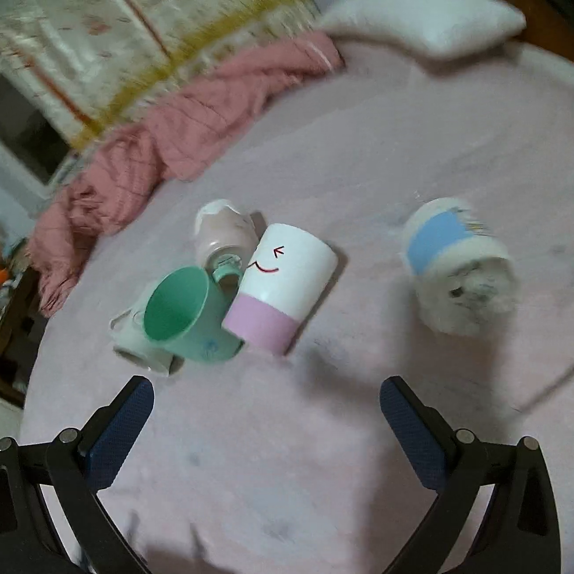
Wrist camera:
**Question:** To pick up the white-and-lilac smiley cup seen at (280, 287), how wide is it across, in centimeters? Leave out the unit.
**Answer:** 6.7

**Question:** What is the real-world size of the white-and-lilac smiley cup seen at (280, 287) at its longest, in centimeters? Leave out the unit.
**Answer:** 10.4

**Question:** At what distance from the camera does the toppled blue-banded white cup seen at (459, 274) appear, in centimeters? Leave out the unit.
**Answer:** 12.2

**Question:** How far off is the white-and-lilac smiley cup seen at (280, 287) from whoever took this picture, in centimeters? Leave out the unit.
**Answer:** 21.7

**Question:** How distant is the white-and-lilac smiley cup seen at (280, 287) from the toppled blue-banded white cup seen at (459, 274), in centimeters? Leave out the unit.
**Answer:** 13.5

